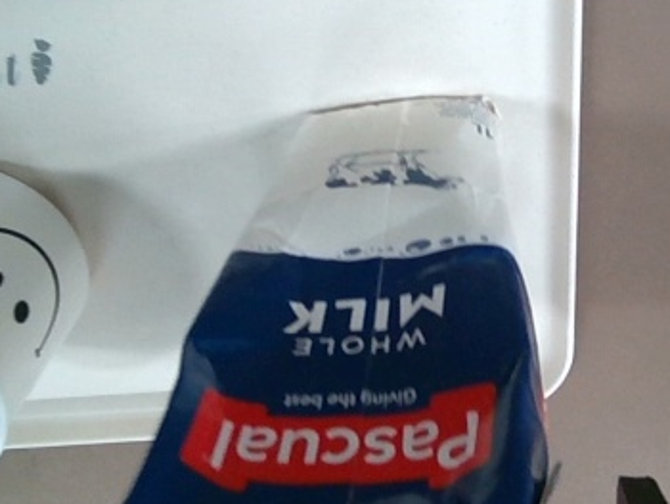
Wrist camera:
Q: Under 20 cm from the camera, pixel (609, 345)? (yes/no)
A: No
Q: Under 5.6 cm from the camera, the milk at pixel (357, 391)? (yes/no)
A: No
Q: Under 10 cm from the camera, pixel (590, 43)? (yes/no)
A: No
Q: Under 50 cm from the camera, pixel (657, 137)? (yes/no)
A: Yes
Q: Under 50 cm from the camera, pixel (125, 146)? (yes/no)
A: Yes
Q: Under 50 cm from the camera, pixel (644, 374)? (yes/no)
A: Yes
